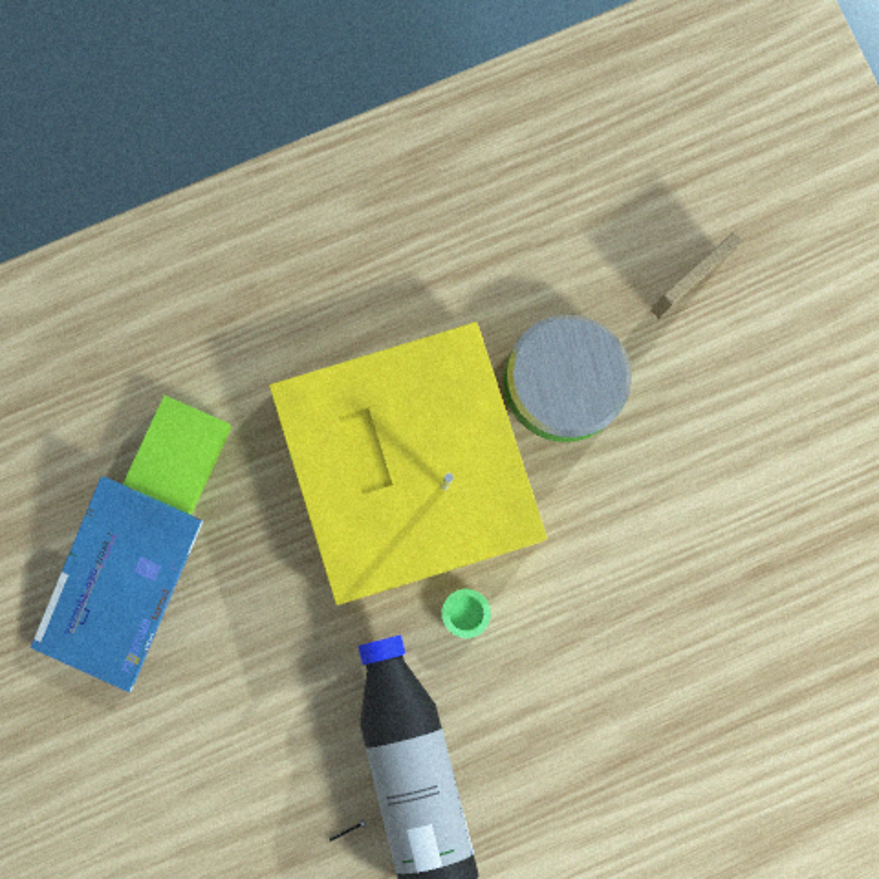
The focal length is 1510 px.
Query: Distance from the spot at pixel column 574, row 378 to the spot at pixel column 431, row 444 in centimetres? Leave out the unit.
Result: 10.8
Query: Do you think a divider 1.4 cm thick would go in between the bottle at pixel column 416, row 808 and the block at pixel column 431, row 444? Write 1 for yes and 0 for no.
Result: 1
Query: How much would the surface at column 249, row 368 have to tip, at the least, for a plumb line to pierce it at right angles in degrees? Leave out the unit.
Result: 0
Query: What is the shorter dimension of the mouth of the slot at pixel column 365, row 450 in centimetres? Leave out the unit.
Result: 2.1
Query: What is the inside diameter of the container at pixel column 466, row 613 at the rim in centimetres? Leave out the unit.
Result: 2.4
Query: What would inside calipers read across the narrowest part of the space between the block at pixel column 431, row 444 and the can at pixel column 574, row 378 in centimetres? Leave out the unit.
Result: 0.8
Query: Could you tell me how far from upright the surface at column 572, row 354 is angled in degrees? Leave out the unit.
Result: 90
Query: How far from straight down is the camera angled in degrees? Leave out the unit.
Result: 8
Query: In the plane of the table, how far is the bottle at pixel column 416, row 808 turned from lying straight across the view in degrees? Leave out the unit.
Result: 76
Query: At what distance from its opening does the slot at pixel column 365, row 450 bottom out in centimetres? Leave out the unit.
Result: 0.3
